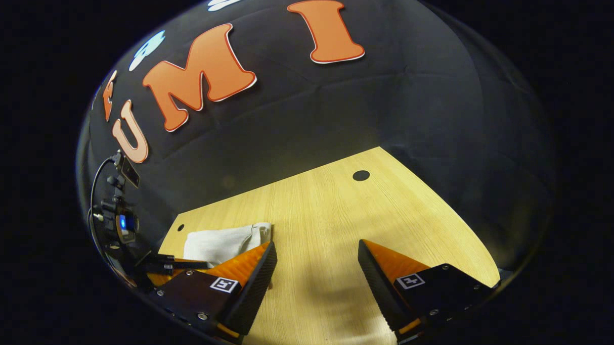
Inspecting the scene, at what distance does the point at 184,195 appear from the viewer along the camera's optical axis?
636mm

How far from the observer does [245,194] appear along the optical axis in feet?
2.167

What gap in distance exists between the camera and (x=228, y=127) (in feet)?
1.502

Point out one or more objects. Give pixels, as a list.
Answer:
- trousers [223,243]

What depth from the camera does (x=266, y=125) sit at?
18.87 inches

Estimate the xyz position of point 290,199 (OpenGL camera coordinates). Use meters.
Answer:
(-0.055, -0.101, -0.528)

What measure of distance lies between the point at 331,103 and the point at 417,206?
0.410m

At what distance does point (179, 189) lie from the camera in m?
0.607

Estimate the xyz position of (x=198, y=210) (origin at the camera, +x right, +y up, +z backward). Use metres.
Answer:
(-0.573, -0.226, -0.692)

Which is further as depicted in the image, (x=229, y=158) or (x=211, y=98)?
(x=229, y=158)

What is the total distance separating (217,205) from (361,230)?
64.3 centimetres

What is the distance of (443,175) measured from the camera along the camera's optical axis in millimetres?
427

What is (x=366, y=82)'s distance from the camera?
40.8 centimetres

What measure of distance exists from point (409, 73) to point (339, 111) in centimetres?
31.5

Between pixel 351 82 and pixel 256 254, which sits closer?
pixel 256 254

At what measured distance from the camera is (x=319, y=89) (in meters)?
0.418

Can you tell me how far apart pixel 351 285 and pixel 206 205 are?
2.550ft

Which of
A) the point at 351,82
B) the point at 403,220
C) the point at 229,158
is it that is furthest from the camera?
the point at 229,158
